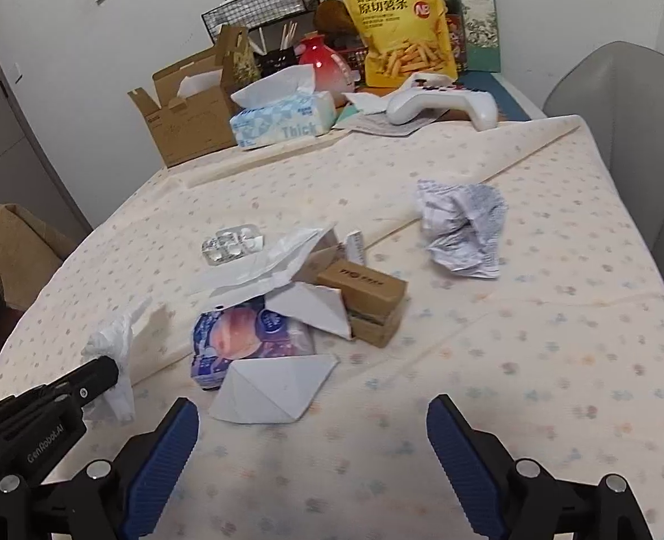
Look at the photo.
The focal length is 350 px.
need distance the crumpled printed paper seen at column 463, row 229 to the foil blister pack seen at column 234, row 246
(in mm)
174 millimetres.

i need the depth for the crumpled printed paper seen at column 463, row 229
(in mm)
216 millimetres.

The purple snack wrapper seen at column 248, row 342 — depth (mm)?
202 millimetres.

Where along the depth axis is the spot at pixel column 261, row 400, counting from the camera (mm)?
173 millimetres.

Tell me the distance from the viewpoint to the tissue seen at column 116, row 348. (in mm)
183 millimetres.

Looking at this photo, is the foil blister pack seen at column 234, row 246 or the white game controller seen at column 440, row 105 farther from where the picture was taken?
The white game controller.

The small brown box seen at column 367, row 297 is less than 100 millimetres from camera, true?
No.

